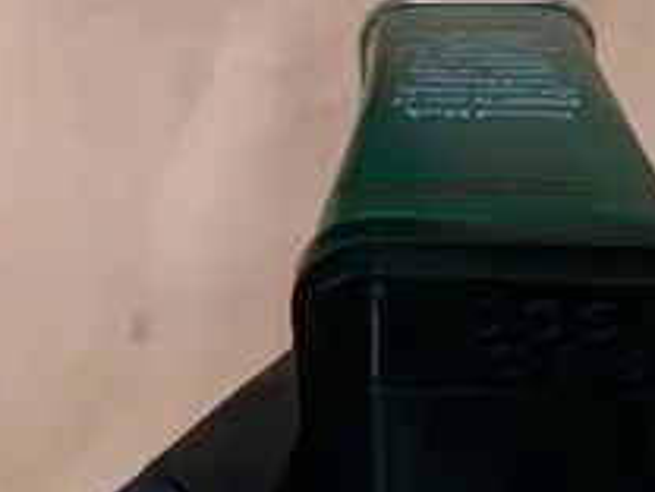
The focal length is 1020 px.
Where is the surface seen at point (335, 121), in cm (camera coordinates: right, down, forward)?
(0.3, -3.3, 27.2)

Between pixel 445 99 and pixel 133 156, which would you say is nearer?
pixel 445 99

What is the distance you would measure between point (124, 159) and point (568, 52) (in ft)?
0.559

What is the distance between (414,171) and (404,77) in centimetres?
3.2

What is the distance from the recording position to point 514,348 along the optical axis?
72 mm

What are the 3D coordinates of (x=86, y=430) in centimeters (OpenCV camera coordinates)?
(-6.3, 4.9, 27.5)

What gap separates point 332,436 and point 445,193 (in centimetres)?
2.0

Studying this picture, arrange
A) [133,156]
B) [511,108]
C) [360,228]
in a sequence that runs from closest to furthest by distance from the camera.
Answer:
1. [360,228]
2. [511,108]
3. [133,156]

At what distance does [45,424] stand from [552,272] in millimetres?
228

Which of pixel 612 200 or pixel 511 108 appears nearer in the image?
pixel 612 200

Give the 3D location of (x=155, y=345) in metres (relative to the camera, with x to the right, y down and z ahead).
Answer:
(-0.045, 0.026, 0.274)

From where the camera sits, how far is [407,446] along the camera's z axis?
7.5 cm

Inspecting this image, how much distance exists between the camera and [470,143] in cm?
9.1

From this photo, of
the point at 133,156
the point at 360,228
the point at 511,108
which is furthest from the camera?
the point at 133,156

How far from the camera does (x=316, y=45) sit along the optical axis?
27.2cm

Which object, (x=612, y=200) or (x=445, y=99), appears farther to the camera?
(x=445, y=99)

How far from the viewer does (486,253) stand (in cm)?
7.1

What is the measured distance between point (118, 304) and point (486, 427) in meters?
0.211

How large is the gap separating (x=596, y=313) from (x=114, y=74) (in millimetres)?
220

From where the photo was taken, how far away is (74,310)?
27.4 centimetres

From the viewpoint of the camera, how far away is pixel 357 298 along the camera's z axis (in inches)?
2.85

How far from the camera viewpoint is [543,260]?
0.232ft

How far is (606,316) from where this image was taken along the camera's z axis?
7.1cm
